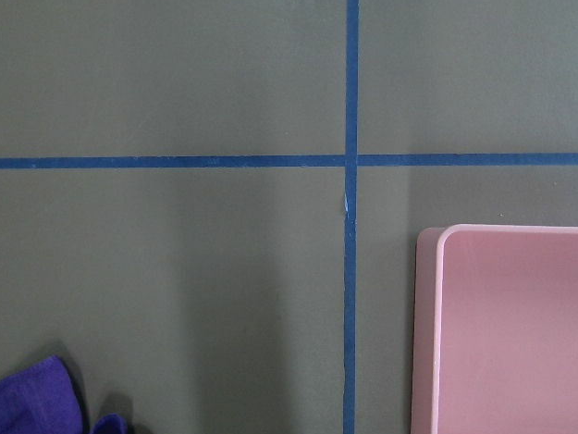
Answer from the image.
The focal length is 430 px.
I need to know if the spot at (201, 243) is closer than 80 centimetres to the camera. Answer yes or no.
yes

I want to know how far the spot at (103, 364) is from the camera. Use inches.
About 15.8 inches.

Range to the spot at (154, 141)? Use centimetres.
38.6 centimetres.

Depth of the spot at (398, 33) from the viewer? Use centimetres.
36.4 centimetres.

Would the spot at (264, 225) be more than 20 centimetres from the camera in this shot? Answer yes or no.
yes

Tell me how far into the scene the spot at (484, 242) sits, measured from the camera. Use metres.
The camera is 0.363 metres from the spot at (484, 242).

